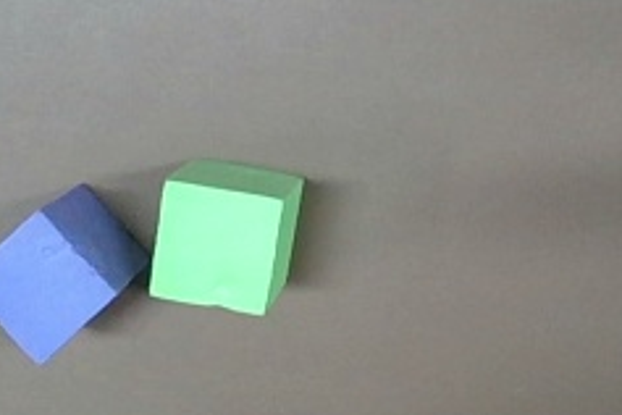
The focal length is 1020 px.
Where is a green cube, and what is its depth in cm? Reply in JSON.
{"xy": [229, 216], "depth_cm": 49.7}
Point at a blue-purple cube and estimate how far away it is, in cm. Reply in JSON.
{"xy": [61, 269], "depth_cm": 51.0}
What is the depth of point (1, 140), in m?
0.56
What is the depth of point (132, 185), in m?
0.56
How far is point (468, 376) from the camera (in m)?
0.56
